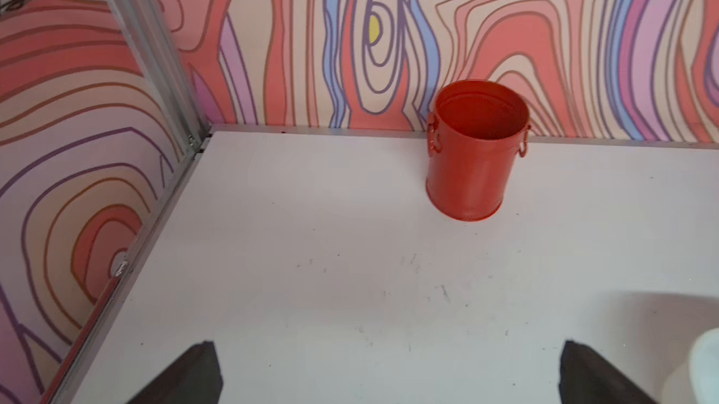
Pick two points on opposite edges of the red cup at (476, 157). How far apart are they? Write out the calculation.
Actual size ~ 14.4 cm
Edge pixels: (472, 220), (482, 81)
Size in the image = sqrt((482 - 472)**2 + (220 - 81)**2) = 139 px
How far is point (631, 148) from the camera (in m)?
0.484
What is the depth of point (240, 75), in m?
0.485
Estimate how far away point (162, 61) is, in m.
0.456
